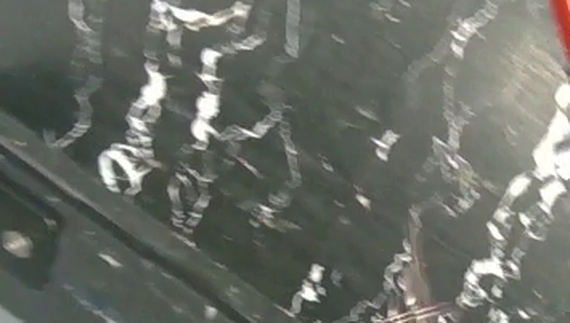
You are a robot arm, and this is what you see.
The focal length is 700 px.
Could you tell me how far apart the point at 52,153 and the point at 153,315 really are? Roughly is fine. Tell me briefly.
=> 5 in
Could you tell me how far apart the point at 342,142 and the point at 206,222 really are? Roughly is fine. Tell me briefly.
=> 4 in
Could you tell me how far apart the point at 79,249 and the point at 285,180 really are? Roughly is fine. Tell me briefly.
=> 7 in
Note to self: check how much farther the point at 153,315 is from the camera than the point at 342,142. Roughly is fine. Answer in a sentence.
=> Depth difference is 5 in.
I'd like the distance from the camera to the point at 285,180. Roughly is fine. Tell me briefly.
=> 15 in, roughly.
